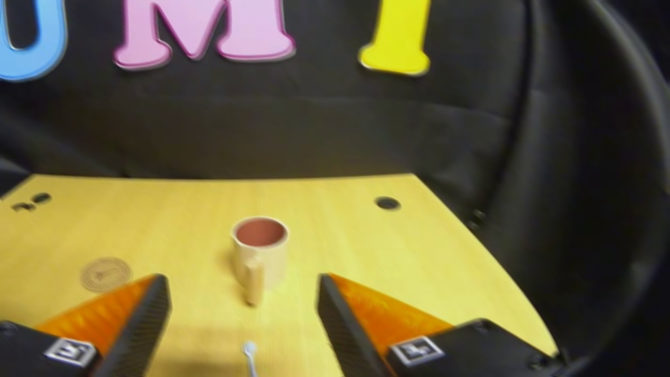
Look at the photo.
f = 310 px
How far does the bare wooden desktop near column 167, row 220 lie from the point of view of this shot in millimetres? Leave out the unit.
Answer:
523
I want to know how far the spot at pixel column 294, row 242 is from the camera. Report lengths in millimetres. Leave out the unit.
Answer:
515
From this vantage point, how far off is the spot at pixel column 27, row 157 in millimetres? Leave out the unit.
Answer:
488
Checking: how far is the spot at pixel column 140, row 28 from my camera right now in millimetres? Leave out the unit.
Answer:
392
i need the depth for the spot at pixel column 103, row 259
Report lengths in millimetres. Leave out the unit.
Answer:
384
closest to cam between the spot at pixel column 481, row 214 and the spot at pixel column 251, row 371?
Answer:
spot at pixel column 251, row 371
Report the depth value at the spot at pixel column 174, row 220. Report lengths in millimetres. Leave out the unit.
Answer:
530
